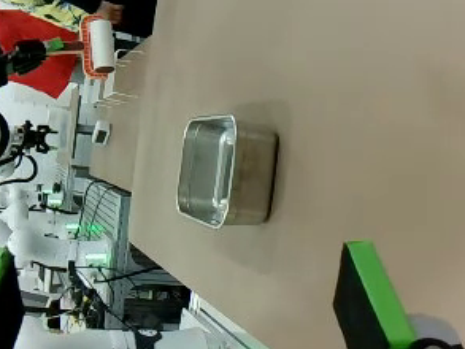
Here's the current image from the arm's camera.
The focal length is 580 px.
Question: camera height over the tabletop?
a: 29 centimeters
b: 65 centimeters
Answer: a

